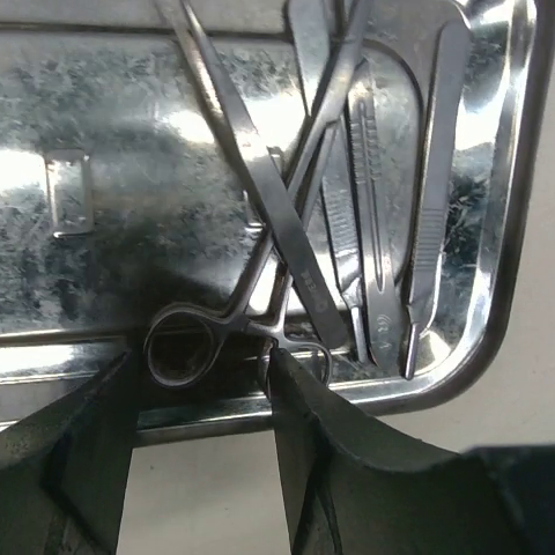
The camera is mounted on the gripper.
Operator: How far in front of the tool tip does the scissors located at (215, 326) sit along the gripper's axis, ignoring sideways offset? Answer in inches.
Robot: 0.4in
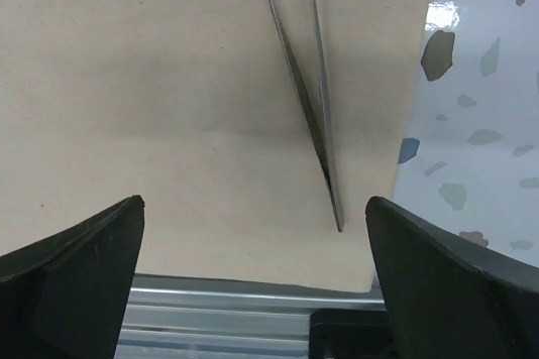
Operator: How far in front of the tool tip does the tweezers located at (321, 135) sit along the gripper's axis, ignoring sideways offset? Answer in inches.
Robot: 1.6in
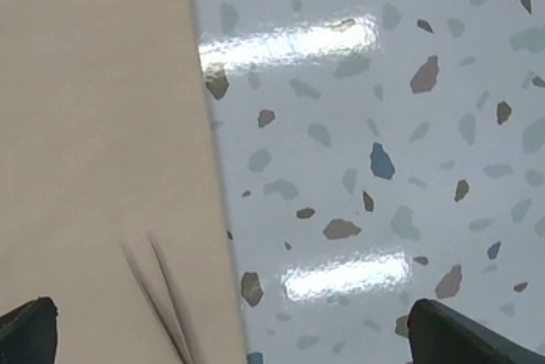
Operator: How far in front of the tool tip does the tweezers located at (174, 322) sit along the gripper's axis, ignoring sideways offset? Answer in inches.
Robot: 4.4in
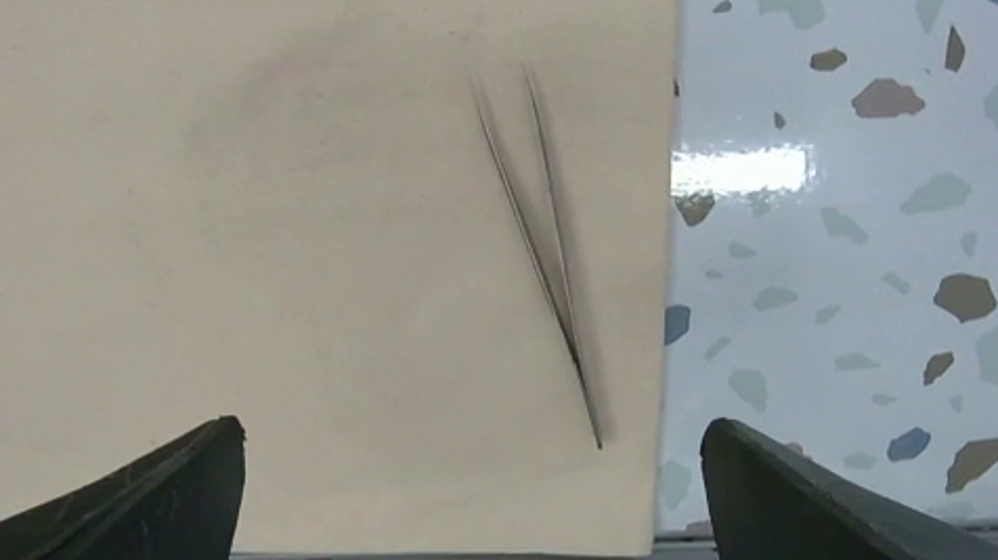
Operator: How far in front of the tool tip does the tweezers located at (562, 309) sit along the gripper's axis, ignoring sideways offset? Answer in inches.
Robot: 4.1in
